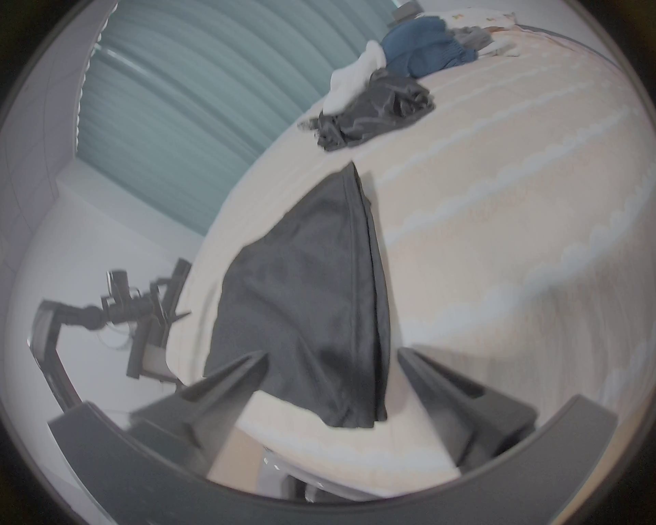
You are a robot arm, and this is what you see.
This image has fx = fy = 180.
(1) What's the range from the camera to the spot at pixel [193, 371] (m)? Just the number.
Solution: 0.33
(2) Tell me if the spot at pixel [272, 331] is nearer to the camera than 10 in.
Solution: yes
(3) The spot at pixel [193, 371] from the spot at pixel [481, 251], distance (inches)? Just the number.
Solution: 22
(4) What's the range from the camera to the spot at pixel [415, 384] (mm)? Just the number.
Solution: 72
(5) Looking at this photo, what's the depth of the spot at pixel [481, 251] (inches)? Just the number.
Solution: 3
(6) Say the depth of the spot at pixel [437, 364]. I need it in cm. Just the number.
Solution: 7
